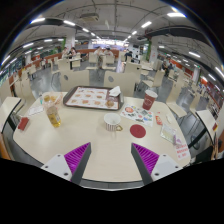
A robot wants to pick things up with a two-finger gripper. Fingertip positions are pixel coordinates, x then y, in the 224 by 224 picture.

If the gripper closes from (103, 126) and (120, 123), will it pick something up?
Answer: Yes

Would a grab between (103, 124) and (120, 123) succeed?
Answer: Yes

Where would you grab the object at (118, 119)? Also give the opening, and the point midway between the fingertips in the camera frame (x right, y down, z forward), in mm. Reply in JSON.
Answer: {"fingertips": [[103, 125], [120, 123]], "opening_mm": 90, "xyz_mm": [-4, 68, 450]}

